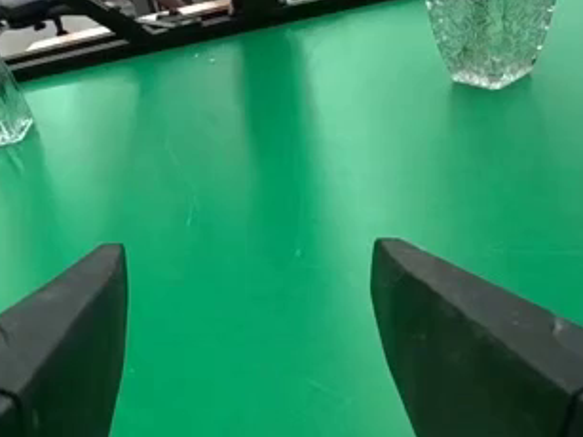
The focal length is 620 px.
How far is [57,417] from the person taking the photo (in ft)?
0.22

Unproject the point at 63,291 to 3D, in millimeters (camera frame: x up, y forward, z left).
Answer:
(-10, 80, 31)

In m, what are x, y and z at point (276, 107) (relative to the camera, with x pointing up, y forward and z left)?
(0.095, 0.522, 0.014)

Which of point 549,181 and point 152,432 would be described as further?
point 549,181

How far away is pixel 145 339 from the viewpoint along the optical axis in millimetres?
313

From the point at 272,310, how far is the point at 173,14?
0.59 metres

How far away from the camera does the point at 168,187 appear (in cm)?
44.1

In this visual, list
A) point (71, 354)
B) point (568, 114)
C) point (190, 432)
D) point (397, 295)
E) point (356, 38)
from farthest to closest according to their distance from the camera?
point (356, 38) > point (568, 114) > point (190, 432) > point (397, 295) > point (71, 354)

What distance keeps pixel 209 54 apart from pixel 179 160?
24.1 cm

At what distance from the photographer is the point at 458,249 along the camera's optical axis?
33.8 centimetres

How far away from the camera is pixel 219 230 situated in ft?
1.26

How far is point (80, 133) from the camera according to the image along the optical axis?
549 millimetres

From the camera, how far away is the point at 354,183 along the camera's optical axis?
406 millimetres

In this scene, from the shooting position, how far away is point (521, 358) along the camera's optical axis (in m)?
0.07

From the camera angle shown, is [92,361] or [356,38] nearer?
[92,361]

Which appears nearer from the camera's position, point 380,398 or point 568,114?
point 380,398

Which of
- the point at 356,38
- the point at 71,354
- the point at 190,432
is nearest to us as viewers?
the point at 71,354

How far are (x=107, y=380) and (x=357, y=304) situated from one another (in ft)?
0.77

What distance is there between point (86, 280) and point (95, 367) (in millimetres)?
12

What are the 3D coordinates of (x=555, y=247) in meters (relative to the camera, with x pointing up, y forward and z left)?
(-0.013, 0.328, -0.126)

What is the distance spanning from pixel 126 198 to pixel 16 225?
85mm

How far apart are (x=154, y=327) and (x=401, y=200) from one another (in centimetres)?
16.5

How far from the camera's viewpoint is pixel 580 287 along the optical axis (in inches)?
11.99
